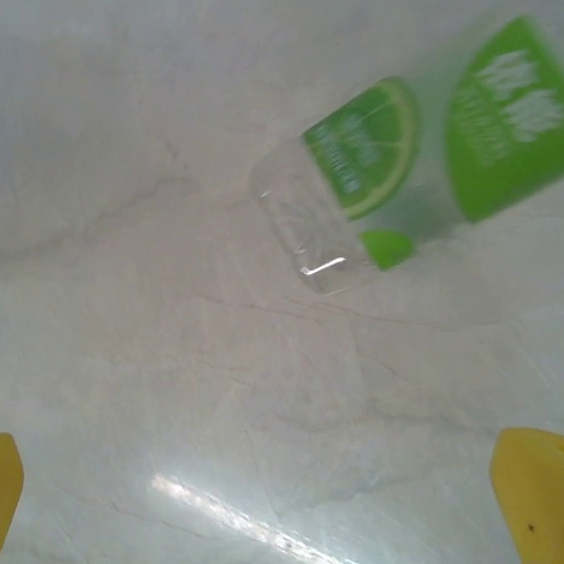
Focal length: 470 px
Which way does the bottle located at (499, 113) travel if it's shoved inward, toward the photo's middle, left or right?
left
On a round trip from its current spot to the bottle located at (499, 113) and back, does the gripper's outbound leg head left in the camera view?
no
